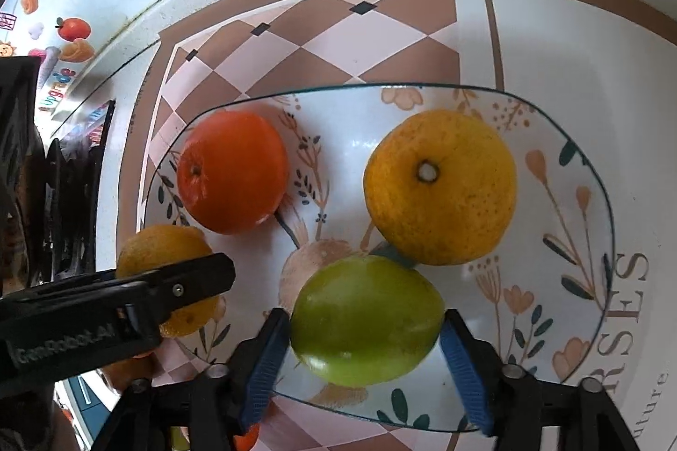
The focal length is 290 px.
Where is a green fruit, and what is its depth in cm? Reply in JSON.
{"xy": [365, 318], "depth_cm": 9.3}
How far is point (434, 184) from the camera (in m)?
0.079
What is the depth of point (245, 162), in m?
0.116
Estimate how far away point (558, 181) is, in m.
0.107
